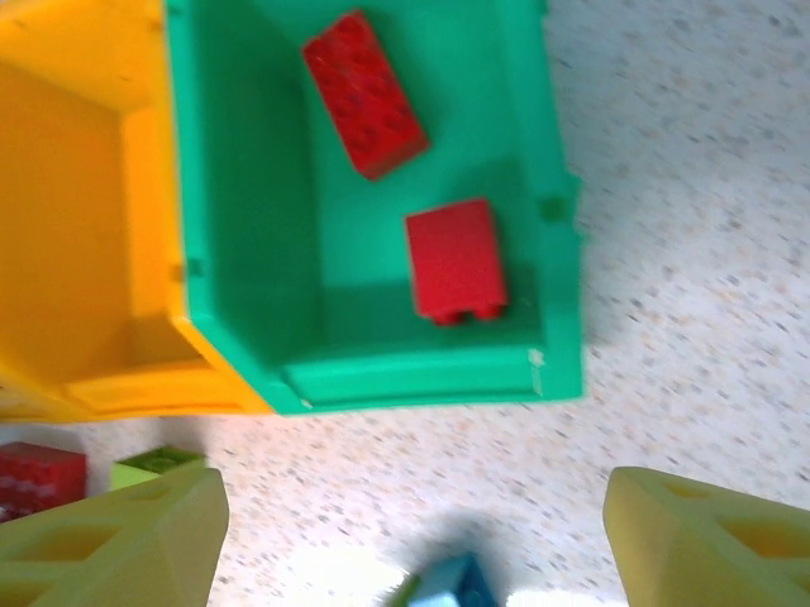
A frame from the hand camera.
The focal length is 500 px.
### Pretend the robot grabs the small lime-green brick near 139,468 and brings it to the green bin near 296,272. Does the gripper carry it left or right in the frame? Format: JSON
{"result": "right"}

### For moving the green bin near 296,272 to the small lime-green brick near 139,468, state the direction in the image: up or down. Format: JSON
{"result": "down"}

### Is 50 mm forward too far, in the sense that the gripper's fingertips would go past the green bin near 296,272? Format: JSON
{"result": false}

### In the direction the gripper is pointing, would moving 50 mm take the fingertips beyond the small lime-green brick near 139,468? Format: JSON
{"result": false}

